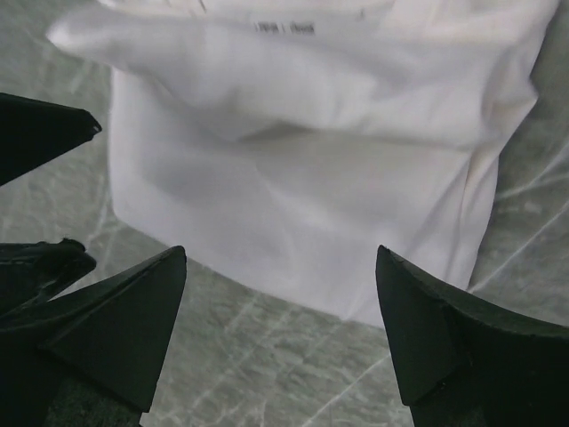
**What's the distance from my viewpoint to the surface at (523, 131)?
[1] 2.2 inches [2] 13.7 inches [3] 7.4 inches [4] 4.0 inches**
3

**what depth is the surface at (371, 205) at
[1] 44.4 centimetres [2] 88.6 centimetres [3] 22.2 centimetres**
3

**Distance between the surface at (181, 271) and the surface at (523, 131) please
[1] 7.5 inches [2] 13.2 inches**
1

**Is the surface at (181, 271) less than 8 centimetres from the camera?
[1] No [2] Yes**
1

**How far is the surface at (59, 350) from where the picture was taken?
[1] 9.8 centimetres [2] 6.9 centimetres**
2

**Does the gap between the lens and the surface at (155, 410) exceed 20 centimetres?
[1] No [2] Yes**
2

